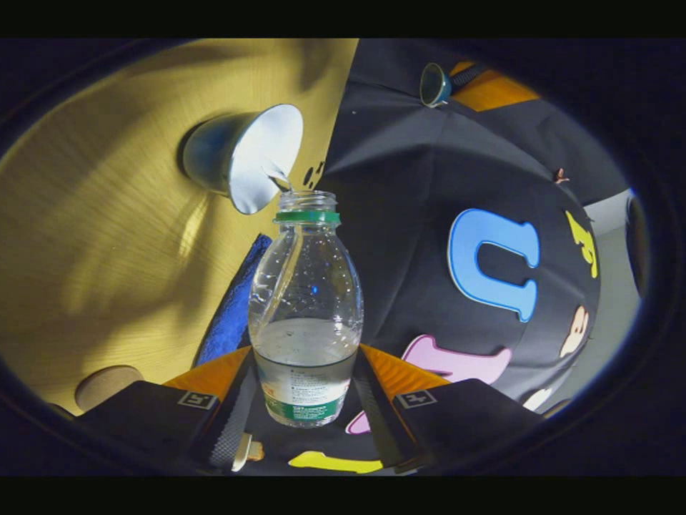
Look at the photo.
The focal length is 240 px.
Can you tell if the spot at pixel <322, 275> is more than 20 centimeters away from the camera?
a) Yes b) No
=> b) No
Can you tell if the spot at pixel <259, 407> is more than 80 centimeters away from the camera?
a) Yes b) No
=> b) No
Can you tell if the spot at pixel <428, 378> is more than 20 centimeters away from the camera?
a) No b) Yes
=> a) No
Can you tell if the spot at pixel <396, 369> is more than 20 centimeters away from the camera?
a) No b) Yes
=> a) No
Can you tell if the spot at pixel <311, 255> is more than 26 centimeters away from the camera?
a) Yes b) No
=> b) No
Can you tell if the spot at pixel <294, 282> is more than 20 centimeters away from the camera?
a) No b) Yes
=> a) No
